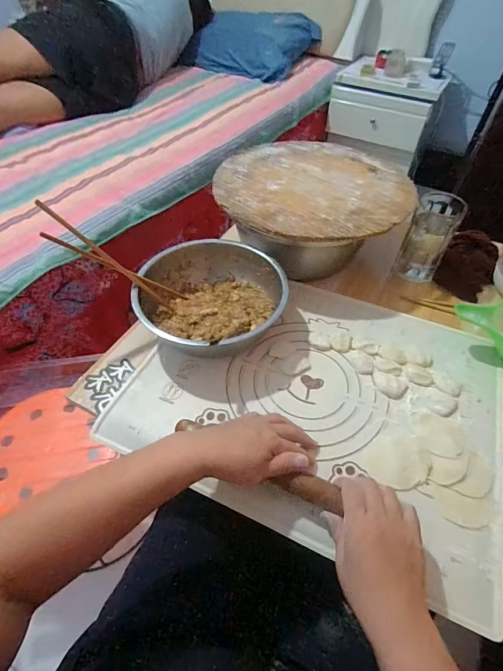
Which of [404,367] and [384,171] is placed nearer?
[404,367]

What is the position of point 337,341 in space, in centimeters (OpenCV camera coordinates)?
(13.6, 0.9, 56.7)

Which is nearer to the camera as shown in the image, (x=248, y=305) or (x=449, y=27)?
(x=248, y=305)

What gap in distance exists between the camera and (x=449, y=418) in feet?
1.603

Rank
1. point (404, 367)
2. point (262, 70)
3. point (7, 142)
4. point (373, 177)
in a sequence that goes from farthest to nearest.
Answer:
point (262, 70)
point (7, 142)
point (373, 177)
point (404, 367)

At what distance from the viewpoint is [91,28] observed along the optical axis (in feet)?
4.026

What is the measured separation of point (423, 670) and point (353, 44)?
223.7cm

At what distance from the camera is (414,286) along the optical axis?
670 mm

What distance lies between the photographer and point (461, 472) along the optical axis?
437 mm

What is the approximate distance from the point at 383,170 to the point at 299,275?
269 mm

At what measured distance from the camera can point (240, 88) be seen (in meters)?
1.447

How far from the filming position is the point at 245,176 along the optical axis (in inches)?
26.22

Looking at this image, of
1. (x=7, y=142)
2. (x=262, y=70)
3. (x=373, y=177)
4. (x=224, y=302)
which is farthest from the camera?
(x=262, y=70)

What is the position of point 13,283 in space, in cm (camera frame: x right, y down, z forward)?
(-49.6, -10.9, 74.4)

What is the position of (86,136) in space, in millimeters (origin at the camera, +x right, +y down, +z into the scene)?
(-534, -646, 1158)

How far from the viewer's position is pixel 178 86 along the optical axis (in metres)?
1.474

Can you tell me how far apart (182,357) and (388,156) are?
64.74 inches

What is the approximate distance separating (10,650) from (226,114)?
147.5 cm

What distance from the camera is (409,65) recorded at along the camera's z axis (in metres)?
1.616

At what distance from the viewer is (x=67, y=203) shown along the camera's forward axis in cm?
90.7

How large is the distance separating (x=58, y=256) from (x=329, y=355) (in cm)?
64.3

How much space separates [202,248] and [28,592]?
502mm
